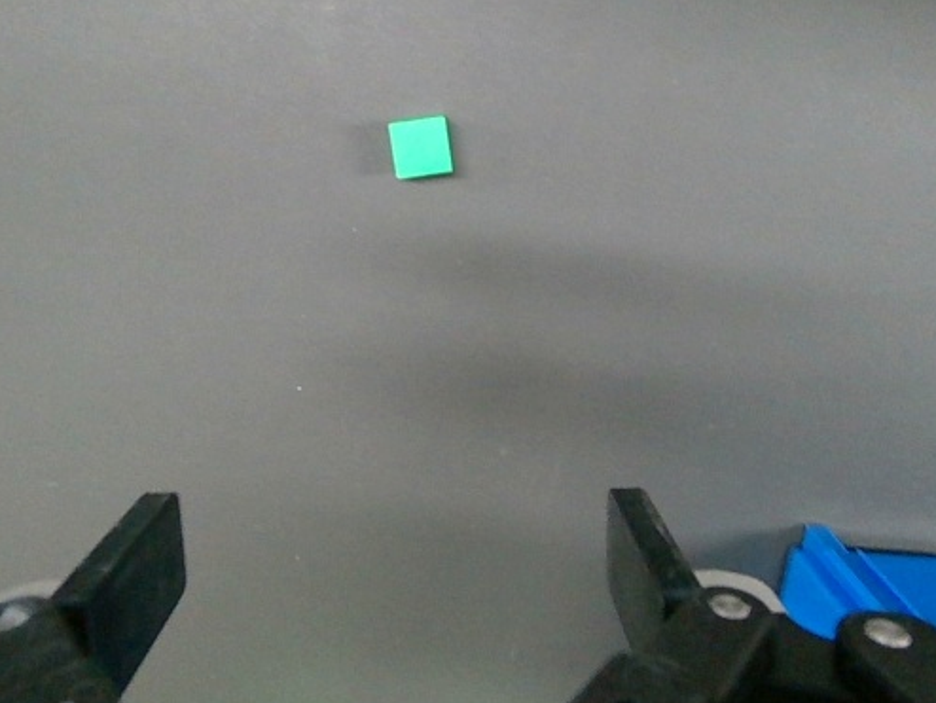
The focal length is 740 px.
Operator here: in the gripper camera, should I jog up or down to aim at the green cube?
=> Up.
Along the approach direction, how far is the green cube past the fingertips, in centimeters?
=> Estimated 32.5 centimetres.
